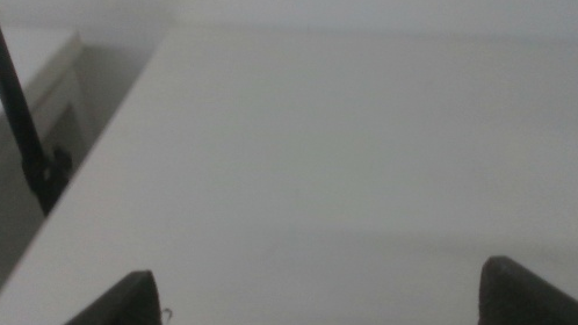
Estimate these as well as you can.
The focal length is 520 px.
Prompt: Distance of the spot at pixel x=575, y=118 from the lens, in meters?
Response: Close to 0.464 m.

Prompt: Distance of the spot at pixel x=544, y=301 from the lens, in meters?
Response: Close to 0.091 m.

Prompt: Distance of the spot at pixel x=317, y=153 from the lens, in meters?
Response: Close to 0.427 m.

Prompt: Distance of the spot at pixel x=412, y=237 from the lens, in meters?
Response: Close to 0.355 m.

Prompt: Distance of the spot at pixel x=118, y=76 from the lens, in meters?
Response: Close to 0.691 m.

